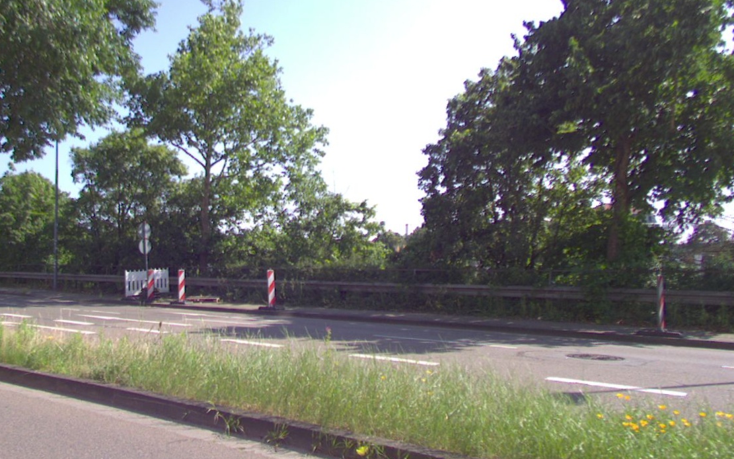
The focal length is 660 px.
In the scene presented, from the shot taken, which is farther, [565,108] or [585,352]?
[565,108]

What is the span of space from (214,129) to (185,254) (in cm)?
535

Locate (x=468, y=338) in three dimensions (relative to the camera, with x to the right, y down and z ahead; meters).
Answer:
(2.18, 2.34, 15.13)

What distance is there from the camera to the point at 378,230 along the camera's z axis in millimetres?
25796

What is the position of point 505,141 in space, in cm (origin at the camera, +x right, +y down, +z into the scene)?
(341, -218, 1774)

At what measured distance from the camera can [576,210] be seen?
21.5 m

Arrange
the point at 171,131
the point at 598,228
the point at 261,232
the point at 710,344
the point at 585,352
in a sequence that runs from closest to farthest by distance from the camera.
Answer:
the point at 585,352
the point at 710,344
the point at 598,228
the point at 171,131
the point at 261,232

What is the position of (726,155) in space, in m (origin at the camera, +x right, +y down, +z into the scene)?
(7.93, -1.61, 16.59)

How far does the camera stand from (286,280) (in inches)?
904

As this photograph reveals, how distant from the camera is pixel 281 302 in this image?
22.4 meters

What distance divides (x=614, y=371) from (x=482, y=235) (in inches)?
526

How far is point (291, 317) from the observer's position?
19.4m

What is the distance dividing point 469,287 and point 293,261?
8.07 meters

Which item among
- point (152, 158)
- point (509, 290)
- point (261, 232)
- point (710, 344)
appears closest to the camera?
point (710, 344)

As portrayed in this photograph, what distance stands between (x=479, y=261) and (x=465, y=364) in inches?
383

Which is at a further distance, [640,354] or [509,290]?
[509,290]

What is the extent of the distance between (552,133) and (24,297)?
23398 mm

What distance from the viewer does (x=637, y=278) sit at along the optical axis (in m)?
17.2

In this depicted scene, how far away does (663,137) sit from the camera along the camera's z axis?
16587 mm

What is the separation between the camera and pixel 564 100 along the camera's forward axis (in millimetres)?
17980

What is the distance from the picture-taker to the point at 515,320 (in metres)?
17.7

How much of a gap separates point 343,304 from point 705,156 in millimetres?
10319

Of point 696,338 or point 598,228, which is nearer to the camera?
point 696,338
